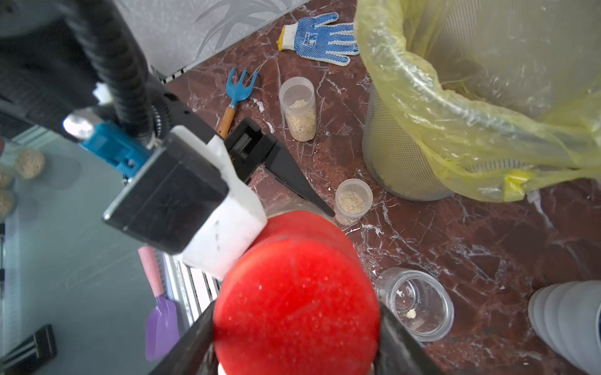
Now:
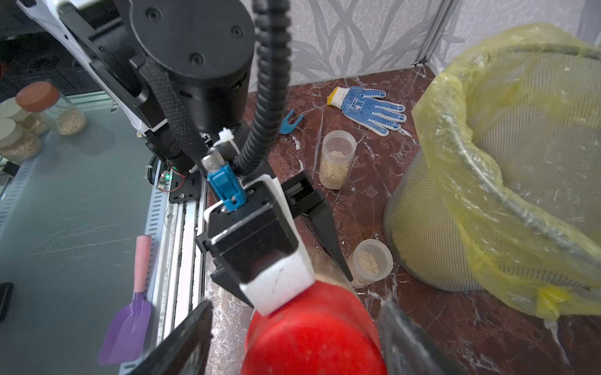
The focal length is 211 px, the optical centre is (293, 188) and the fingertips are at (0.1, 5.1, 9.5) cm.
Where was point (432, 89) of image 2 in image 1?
[360, 2]
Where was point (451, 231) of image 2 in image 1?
[417, 147]
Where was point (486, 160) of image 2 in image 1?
[422, 67]
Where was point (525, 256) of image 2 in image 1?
[480, 152]
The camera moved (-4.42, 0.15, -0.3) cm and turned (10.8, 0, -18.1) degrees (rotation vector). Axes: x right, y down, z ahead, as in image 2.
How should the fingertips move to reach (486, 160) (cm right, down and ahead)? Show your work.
In image 1: (422, 67)
Lens distortion: small
Without the rotation = (422, 67) rotated by (-10.8, 0, 18.1) degrees = (437, 156)
Disparity in x = 437 − 486 = -49 px
Pixels from centre = 437 − 293 = 144 px
Depth = (focal length × move right − pixels from centre × move ahead) / disparity = (211 × (-4.42) − 144 × (-0.3)) / (-49) = (-932.62 − (-43.2)) / (-49) = -889.42 / (-49) = 18.2 cm
Right of the camera = (x − centre x) × depth / focal length = (486 − 293) × 18.2 / 211 = 16.6 cm
Down from the camera = (y − centre y) × depth / focal length = (160 − 188) × 18.2 / 211 = -2.4 cm
From the fingertips = (right, down, depth) − fingertips = (16.6, -2.4, 18.2) − (0.1, 5.1, 9.5) = (16.5, -7.5, 8.7) cm
Between the fingers? no
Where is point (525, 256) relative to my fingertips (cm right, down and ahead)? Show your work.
In image 1: (480, 152)
Lens distortion: small
Without the rotation = (480, 152) rotated by (-10.8, 0, 18.1) degrees = (478, 252)
Disparity in x = 478 − 525 = -47 px
Pixels from centre = 478 − 293 = 185 px
Depth = (focal length × move right − pixels from centre × move ahead) / disparity = (211 × (-4.42) − 185 × (-0.3)) / (-47) = (-932.62 − (-55.5)) / (-47) = -877.12 / (-47) = 18.7 cm
Right of the camera ≈ 20.6 cm
Down from the camera ≈ 5.6 cm
From the fingertips = (right, down, depth) − fingertips = (20.6, 5.6, 18.7) − (0.1, 5.1, 9.5) = (20.5, 0.5, 9.2) cm
Between the fingers? no
